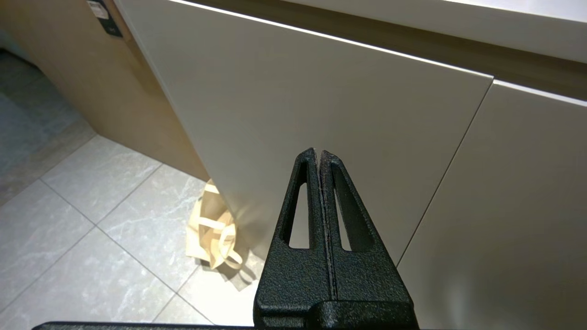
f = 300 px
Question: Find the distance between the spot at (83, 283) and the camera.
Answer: ~44.6 inches

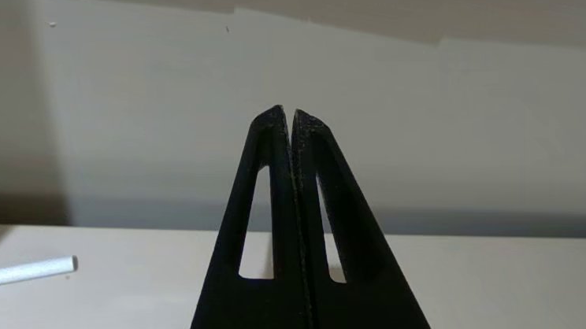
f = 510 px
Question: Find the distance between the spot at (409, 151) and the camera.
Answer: ~11.8 inches

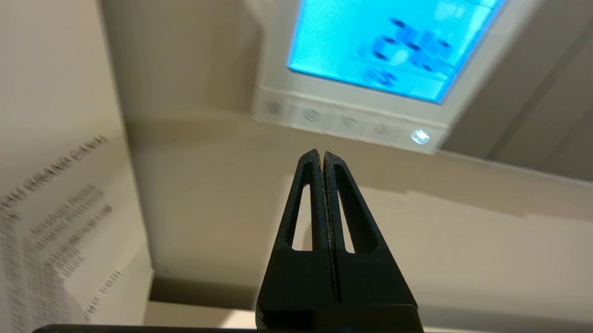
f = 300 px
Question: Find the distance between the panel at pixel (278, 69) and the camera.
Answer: ~4.6 inches

